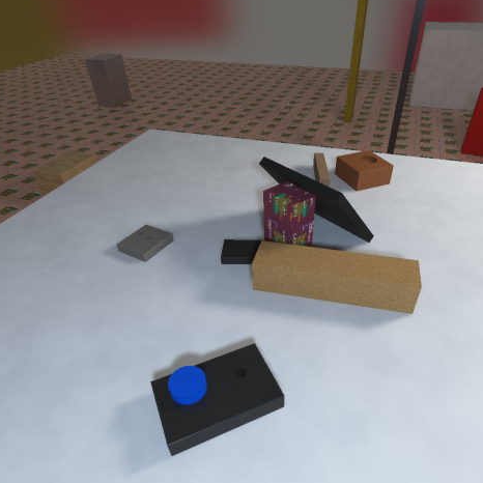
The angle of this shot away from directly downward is 55°.
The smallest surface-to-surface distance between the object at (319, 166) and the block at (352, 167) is 2.4 centimeters.
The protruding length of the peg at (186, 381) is 1.3 centimeters.
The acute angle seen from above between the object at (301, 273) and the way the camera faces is 71°.
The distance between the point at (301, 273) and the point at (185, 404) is 22.5 centimeters.
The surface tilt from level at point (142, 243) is 1°.
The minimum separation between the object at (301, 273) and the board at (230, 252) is 0.6 centimeters.
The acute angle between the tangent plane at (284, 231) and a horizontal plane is 90°.
